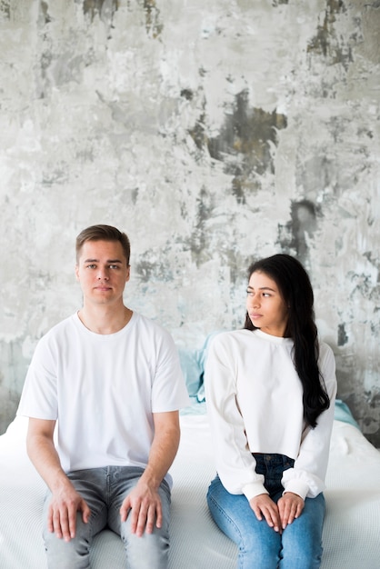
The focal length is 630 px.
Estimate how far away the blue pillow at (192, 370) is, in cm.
334.4
